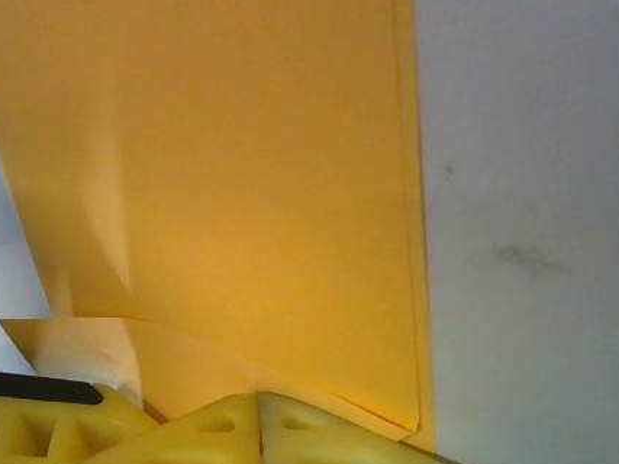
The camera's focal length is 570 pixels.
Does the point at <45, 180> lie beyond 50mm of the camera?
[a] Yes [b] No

a

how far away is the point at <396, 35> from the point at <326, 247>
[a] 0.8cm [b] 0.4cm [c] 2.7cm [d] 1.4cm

c

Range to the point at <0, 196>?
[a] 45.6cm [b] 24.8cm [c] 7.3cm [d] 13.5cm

d

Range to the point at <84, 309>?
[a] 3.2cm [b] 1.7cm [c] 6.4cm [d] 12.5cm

d

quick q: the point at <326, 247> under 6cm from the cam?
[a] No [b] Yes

a

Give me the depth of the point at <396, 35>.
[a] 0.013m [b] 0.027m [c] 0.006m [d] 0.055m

d

